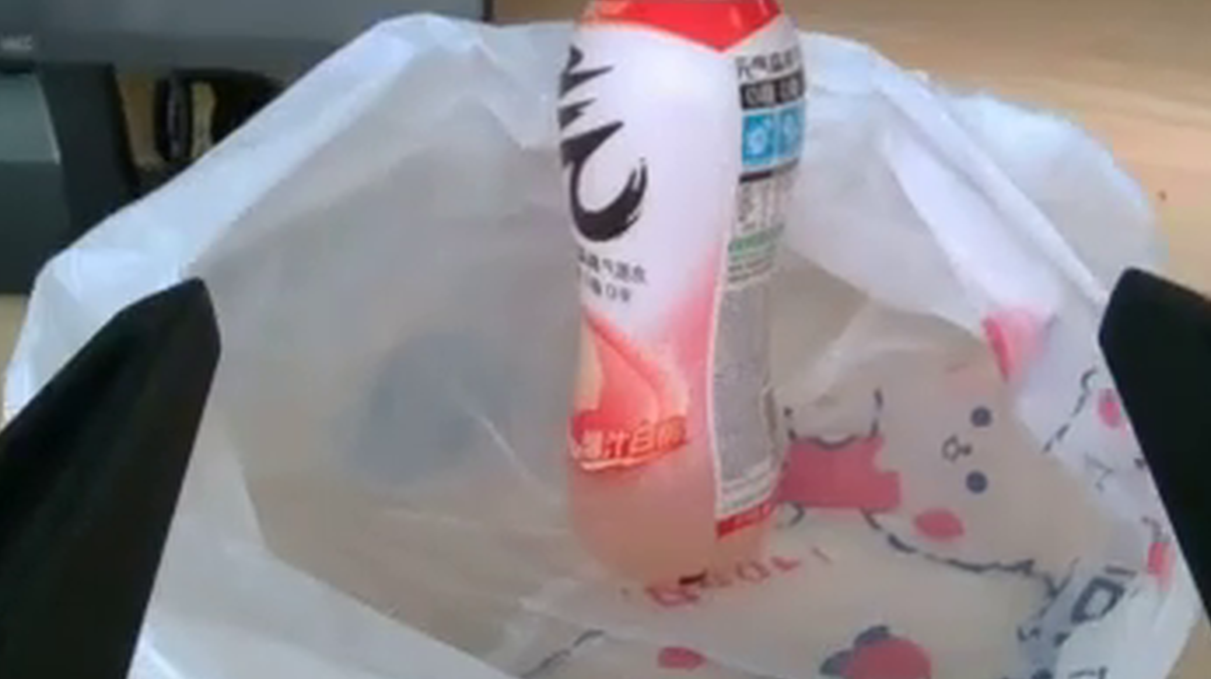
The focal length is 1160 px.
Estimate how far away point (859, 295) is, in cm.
41.4
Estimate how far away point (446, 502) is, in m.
0.37
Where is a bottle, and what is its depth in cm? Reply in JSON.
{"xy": [684, 75], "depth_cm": 28.2}
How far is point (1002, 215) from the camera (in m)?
0.36
